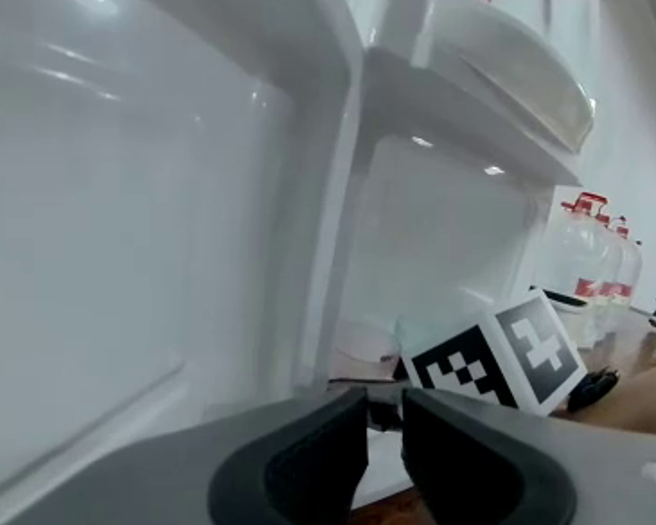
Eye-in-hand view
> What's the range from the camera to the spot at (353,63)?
approx. 11.9 cm
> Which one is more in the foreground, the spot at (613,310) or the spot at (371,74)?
the spot at (371,74)
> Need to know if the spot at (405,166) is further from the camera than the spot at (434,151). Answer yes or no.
yes
